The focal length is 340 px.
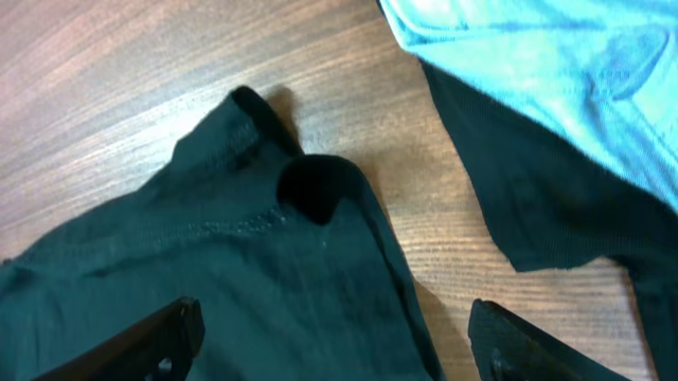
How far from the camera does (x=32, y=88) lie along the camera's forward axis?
0.301m

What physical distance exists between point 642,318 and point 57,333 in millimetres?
434

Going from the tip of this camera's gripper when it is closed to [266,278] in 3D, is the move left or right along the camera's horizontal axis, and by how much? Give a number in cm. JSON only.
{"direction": "left", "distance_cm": 4.3}

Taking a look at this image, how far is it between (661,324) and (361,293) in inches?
4.88

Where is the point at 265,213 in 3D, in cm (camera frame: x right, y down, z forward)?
(-4.1, 1.4, 20.0)

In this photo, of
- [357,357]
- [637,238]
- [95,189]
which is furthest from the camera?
[95,189]

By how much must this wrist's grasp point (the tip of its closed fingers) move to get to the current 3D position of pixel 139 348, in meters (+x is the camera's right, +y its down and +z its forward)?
(-0.038, -0.004, -0.029)

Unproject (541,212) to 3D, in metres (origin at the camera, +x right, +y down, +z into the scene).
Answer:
(0.083, 0.009, 0.138)

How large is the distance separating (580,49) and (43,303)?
44.7 cm

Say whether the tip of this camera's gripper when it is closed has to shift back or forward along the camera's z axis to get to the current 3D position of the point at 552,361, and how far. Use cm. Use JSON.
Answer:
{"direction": "back", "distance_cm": 3.4}

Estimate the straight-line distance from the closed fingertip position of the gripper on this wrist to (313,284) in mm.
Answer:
107

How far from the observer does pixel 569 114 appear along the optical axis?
12.2cm

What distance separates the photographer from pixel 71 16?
0.270 meters

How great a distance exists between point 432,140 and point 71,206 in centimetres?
30.3

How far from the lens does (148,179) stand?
0.247 meters

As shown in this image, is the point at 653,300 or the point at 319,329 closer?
the point at 653,300

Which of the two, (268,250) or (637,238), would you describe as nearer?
(637,238)

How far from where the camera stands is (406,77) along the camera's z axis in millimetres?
166

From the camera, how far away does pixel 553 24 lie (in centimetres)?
12.0

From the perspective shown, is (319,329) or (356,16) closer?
(356,16)

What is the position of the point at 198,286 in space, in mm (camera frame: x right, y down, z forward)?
(-96, 68, 240)

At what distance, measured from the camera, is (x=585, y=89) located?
0.387 ft

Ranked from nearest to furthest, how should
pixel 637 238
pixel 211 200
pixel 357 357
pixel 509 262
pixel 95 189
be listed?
pixel 637 238 < pixel 509 262 < pixel 357 357 < pixel 211 200 < pixel 95 189

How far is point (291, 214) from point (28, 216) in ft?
0.961

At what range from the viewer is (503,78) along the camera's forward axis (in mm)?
124

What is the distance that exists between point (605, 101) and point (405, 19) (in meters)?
0.076

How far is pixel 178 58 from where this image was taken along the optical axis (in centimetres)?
22.6
